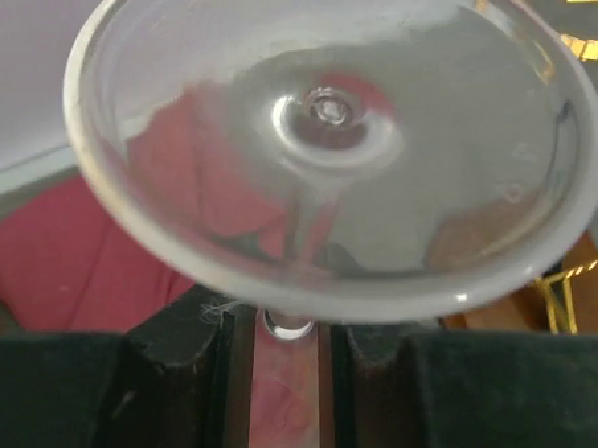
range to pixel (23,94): 32.9 cm
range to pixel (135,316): 32.3 cm
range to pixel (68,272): 32.9 cm
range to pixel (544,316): 37.1 cm
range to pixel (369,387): 6.2 cm
